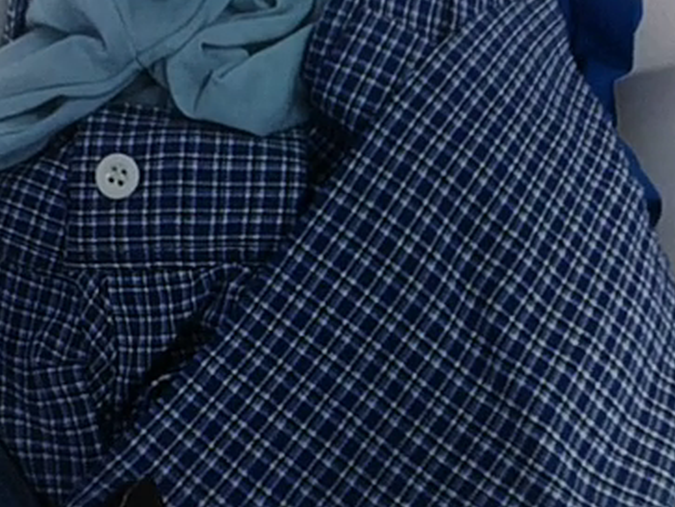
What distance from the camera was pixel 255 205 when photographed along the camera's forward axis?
0.523ft

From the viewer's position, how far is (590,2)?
0.785ft

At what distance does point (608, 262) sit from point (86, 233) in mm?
137

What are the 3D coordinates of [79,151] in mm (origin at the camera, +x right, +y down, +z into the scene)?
(-68, -25, 153)

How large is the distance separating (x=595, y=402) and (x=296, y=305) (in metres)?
0.079

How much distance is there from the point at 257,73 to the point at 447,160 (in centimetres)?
5.4

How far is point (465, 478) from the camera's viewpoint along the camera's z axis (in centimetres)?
14.3

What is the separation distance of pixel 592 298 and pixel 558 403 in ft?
0.097

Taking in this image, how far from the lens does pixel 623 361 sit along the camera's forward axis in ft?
0.494

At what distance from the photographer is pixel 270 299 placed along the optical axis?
0.497 ft

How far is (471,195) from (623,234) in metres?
0.046

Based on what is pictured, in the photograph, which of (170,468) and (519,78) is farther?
(519,78)

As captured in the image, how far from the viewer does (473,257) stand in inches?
6.10

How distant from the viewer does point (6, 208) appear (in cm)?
15.2

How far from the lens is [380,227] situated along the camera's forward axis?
0.508 ft

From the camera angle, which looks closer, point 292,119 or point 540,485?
point 540,485

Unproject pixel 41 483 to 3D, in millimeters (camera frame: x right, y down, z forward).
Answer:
(-72, 56, 135)

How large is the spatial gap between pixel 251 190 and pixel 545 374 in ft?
0.285

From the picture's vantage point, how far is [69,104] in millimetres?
151

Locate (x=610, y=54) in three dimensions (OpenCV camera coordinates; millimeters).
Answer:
(121, -88, 250)
